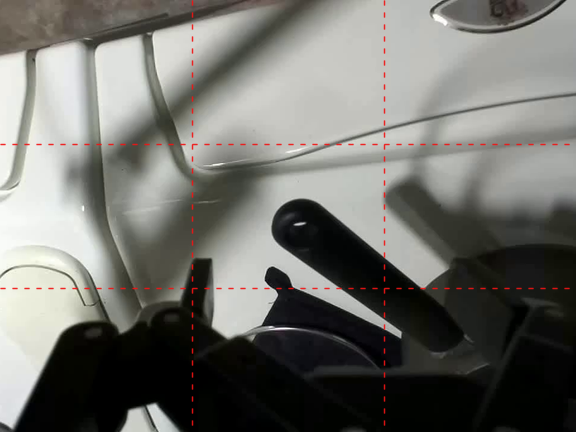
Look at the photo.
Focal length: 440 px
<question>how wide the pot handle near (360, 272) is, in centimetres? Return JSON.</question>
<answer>{"result_cm": 3}</answer>
